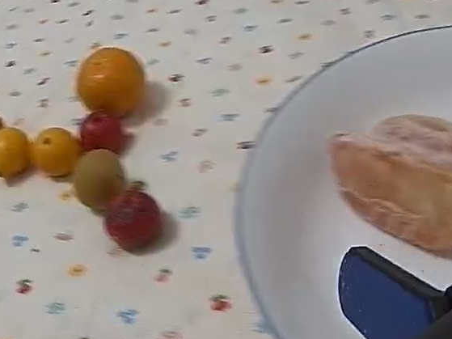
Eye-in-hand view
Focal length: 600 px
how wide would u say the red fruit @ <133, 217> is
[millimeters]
27 millimetres

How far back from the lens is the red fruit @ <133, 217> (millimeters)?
256 millimetres

